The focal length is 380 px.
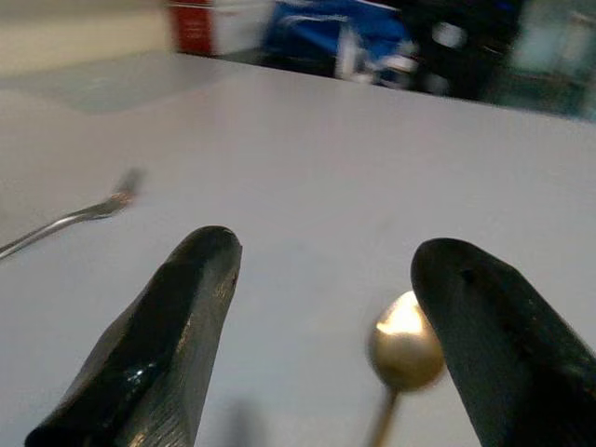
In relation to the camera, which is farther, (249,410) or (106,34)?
(106,34)

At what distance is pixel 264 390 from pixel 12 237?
0.771 feet

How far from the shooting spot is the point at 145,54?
86.5cm

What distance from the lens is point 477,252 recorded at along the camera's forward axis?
0.08m

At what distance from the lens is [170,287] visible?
6.9 cm

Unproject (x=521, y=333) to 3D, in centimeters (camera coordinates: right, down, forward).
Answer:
(3.8, 1.9, 6.3)

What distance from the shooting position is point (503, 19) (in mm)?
894

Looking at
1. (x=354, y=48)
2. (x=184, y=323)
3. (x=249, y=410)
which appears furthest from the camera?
(x=354, y=48)

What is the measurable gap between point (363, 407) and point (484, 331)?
11.7 cm

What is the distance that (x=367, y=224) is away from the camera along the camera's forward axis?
292 millimetres

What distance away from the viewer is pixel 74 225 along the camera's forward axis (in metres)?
0.29

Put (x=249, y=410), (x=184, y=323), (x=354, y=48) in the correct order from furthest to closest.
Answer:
1. (x=354, y=48)
2. (x=249, y=410)
3. (x=184, y=323)

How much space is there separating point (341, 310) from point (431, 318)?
12.4 cm

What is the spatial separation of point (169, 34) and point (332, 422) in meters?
0.96

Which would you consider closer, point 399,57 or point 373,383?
point 373,383

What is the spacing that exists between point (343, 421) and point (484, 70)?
0.92 metres

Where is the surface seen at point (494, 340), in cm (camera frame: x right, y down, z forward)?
(3.6, 2.2, 6.8)

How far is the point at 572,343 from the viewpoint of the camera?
61 mm

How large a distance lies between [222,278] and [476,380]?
5.6 centimetres

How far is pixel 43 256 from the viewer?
10.33 inches

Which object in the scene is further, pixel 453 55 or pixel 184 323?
pixel 453 55

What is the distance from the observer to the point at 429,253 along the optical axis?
9.5cm

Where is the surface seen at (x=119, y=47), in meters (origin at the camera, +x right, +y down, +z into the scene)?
(-0.401, -0.391, 0.839)
